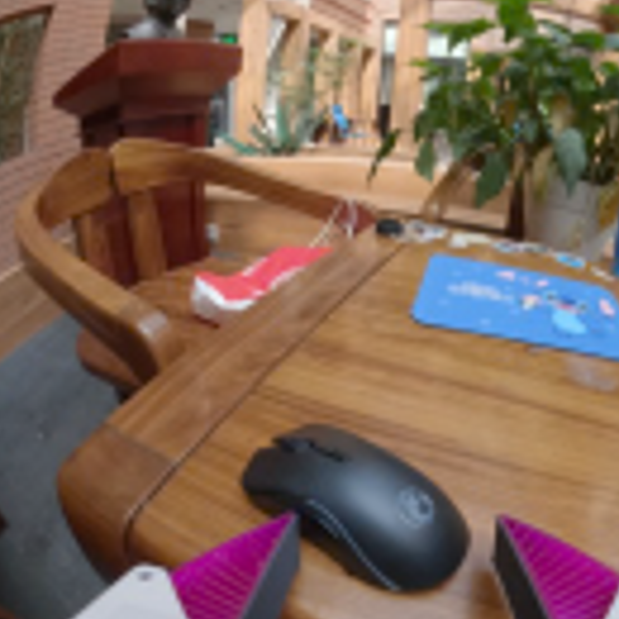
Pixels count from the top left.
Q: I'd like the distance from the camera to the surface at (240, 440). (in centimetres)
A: 26 centimetres
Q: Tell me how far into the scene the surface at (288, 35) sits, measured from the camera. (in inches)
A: 218 inches
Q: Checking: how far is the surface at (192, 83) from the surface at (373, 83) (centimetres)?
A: 584 centimetres
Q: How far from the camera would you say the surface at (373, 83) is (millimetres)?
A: 6292 millimetres
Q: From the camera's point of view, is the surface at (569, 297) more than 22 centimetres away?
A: yes
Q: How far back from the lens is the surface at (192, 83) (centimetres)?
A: 146 centimetres
